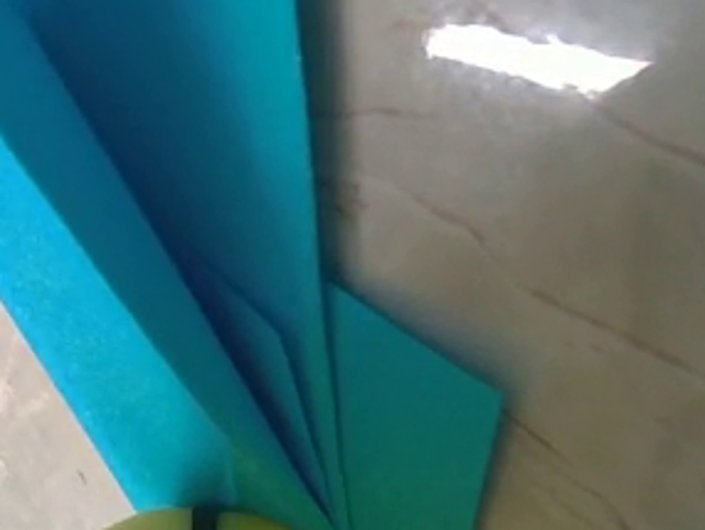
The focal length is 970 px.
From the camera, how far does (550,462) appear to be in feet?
0.20

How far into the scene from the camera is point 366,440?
7.2 cm

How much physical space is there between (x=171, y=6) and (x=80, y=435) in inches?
2.49

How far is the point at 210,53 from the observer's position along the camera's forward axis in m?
0.06

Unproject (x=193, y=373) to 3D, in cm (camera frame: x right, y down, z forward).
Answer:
(-1.3, 0.9, 7.7)

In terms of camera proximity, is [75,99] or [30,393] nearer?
[75,99]

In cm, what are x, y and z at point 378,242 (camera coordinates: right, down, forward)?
(0.1, -0.1, 6.1)

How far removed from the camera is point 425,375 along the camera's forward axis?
0.06 meters

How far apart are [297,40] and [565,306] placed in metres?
0.02

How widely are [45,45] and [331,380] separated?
0.03 meters

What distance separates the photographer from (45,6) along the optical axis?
68 mm

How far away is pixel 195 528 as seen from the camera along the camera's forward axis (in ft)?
0.28

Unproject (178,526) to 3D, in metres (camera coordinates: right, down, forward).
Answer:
(-0.015, 0.023, 0.085)

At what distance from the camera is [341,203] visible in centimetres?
6.2

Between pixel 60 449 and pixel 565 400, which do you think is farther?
pixel 60 449

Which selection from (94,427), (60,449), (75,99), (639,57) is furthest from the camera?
(60,449)

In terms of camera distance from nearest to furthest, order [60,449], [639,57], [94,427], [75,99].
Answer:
[639,57]
[75,99]
[94,427]
[60,449]

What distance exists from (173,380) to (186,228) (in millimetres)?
14

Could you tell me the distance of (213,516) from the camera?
0.285 ft

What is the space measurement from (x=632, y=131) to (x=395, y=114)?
0.044ft

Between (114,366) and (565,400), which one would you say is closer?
(565,400)

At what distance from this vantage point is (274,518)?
8.4 centimetres
